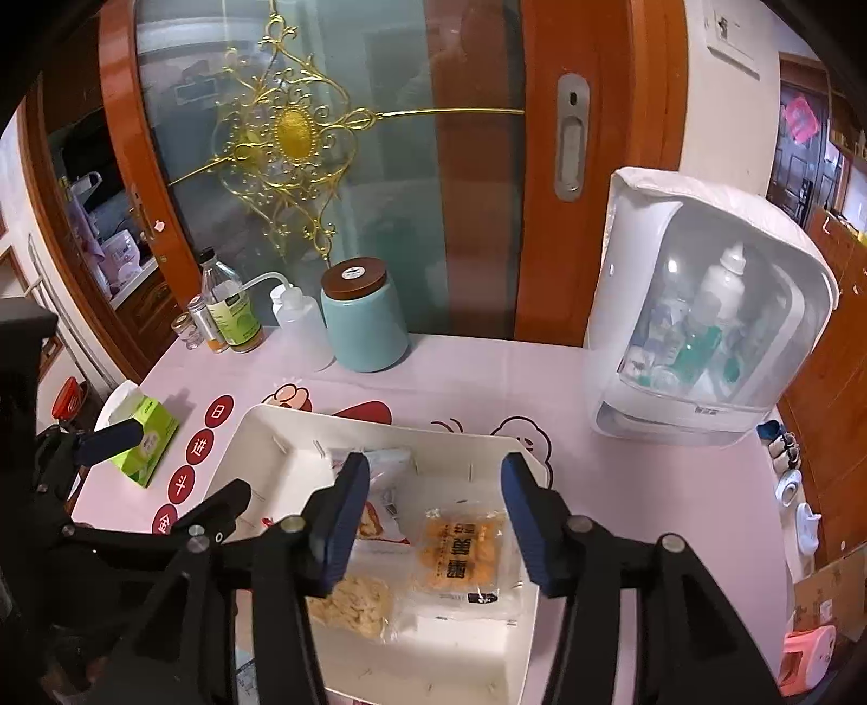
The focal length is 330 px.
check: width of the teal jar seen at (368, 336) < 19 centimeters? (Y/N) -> Y
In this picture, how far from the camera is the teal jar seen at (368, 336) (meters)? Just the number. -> 0.423
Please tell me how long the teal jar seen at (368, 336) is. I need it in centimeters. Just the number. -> 15.8
